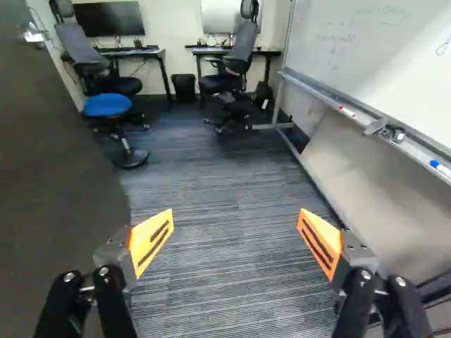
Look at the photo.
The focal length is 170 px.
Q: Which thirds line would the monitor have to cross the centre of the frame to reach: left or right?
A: right
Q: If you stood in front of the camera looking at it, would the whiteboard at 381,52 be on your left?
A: yes
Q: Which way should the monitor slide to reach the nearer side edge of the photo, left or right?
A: left
